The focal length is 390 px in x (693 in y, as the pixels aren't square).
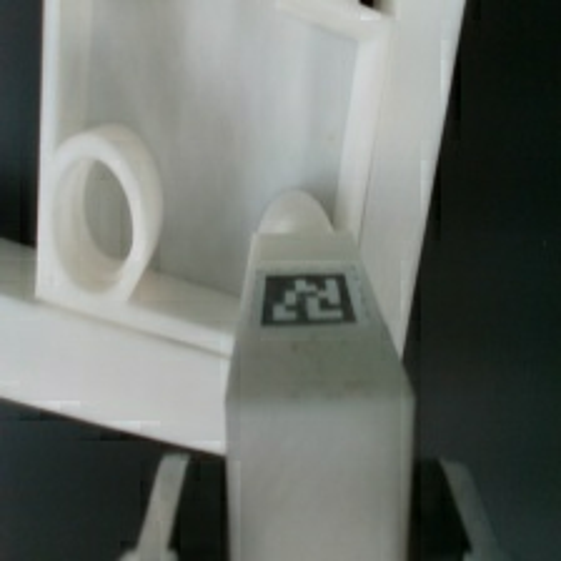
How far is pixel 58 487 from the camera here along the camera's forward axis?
17.2cm

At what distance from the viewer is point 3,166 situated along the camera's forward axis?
0.500 feet

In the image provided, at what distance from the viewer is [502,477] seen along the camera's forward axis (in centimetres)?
19.7

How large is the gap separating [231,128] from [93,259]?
0.061 meters

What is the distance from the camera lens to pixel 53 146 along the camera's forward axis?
135mm

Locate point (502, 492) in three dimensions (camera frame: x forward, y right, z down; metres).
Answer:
(0.198, 0.109, 0.061)

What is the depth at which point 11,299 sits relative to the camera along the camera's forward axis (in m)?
0.135

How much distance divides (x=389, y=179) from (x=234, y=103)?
0.212ft

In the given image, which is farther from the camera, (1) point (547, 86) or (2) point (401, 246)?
(1) point (547, 86)

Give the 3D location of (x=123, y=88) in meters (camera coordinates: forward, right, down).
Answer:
(0.157, -0.063, -0.042)

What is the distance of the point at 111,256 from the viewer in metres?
0.163

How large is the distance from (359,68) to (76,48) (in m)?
0.106

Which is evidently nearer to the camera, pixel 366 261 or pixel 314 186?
pixel 366 261

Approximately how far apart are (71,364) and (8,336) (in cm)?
2.1

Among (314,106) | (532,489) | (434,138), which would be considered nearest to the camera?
(434,138)

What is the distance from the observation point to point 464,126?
0.166 m

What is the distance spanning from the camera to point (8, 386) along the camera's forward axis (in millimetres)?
137

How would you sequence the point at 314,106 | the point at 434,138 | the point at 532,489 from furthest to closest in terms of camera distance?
the point at 532,489
the point at 314,106
the point at 434,138

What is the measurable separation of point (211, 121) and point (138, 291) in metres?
0.048

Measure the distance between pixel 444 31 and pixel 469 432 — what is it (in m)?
0.111

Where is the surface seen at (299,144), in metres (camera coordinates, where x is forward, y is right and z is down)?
(0.165, 0.006, -0.031)

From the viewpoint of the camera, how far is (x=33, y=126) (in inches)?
5.93

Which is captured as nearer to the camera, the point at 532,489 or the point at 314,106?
the point at 314,106
